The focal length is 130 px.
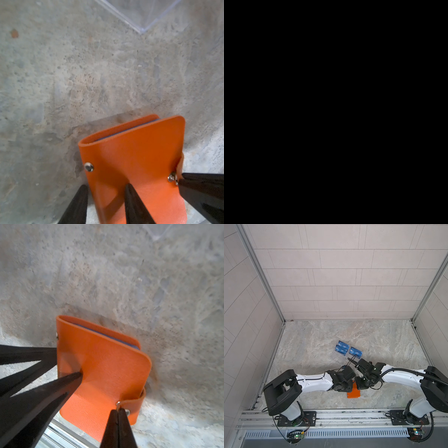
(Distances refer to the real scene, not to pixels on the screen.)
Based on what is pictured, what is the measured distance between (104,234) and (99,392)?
0.102m

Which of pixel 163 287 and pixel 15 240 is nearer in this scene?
pixel 163 287

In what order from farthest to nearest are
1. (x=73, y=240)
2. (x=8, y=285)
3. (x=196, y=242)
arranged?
(x=8, y=285) > (x=73, y=240) > (x=196, y=242)

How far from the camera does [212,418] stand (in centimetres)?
8.6

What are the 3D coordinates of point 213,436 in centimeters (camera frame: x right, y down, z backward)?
(7.9, 7.2, -9.0)

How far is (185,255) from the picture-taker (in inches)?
2.64

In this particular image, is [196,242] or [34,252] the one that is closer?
[196,242]

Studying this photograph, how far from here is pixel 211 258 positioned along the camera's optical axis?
0.063 meters

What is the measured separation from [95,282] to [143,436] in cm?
13.8

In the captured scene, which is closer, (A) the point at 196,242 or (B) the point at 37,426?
(A) the point at 196,242

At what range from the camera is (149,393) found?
101mm

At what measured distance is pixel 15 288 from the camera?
12.5cm

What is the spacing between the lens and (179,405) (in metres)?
0.094

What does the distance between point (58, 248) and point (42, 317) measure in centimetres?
5.7

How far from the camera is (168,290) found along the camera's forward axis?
0.074 m

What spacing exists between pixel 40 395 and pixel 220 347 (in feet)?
0.359

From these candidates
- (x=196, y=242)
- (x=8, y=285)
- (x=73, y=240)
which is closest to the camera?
(x=196, y=242)

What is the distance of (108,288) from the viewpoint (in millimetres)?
89

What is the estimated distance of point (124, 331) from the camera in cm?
9.4

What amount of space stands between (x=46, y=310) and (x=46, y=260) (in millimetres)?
38

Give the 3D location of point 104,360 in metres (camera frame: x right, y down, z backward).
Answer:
(-0.006, 0.017, -0.090)

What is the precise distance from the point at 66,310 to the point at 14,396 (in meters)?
0.066

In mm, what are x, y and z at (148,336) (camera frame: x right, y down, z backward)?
(26, 1, -87)
